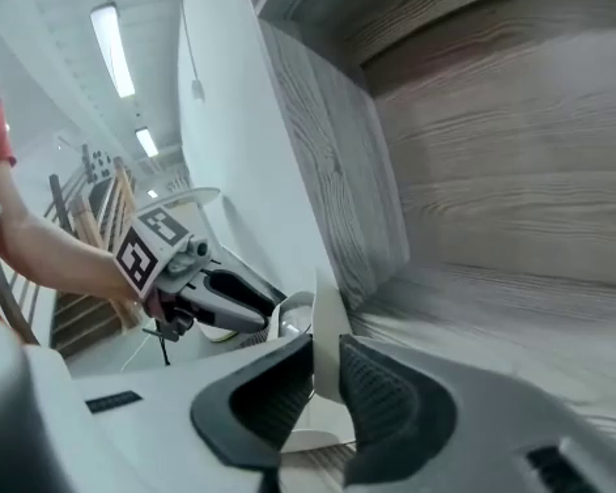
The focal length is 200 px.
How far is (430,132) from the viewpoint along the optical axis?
0.582 feet

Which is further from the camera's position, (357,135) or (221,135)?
(221,135)

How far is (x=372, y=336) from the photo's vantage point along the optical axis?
17.7 cm

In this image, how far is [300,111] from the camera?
6.39 inches

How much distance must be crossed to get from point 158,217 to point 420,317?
1.012ft

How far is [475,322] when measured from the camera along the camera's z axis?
13.5cm

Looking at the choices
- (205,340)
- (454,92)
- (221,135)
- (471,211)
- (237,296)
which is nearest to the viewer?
(454,92)

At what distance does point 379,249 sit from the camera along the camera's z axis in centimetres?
23.4

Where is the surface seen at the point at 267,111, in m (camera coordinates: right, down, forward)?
(-0.109, -0.342, 0.440)

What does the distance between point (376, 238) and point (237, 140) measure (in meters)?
0.739

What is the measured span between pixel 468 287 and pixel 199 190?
1.089 metres

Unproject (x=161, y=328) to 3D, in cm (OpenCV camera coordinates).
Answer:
(-19.9, 11.2, 22.7)

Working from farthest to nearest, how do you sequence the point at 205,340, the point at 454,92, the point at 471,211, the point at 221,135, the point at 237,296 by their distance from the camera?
the point at 205,340 > the point at 221,135 > the point at 237,296 > the point at 471,211 > the point at 454,92

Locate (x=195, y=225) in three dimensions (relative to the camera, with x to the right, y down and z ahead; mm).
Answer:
(-575, -103, 941)

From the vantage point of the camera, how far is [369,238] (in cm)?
22.3

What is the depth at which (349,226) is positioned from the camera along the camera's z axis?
20.6cm

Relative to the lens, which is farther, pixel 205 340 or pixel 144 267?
pixel 205 340

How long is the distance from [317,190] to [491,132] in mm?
184

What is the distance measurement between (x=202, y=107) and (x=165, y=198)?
0.691 m

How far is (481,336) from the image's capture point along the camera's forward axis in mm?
121

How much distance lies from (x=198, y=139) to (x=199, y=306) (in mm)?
1855

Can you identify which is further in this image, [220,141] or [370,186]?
[220,141]

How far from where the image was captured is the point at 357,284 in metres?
0.221
